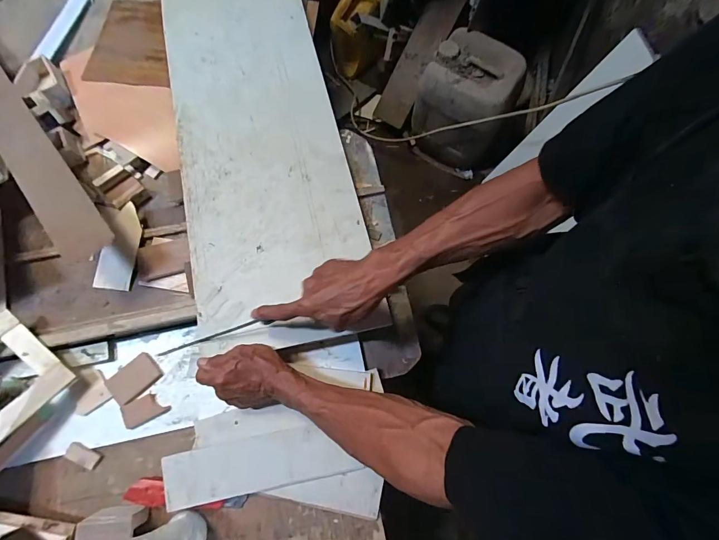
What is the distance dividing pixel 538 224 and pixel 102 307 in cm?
59.1

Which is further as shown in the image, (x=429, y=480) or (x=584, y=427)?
(x=429, y=480)

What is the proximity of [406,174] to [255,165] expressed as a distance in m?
0.901

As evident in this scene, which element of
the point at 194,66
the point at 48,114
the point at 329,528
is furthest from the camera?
the point at 194,66

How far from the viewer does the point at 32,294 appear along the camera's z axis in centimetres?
54.3

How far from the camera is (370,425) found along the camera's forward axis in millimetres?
360

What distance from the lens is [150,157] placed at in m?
0.601

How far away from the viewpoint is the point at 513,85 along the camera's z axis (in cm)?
110.1

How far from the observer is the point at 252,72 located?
0.635 m

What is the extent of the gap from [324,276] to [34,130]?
511 mm

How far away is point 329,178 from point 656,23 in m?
1.008

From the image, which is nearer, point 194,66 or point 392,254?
point 392,254

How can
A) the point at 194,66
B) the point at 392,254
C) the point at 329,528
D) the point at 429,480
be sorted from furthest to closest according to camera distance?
the point at 194,66
the point at 329,528
the point at 392,254
the point at 429,480

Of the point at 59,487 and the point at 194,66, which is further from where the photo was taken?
the point at 194,66

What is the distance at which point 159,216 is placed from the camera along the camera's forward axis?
1.928 ft

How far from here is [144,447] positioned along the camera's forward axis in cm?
50.9

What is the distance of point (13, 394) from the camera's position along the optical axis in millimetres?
500

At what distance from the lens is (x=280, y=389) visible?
17.59 inches

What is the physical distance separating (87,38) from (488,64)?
1.006m

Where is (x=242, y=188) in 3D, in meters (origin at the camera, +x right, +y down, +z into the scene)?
(-0.181, -0.126, 0.574)

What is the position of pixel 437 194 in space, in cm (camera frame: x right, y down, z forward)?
(29.3, -28.2, 139.9)

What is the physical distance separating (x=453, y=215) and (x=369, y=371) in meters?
0.259

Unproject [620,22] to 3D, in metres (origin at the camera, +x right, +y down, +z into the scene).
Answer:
(0.792, -0.751, 1.127)
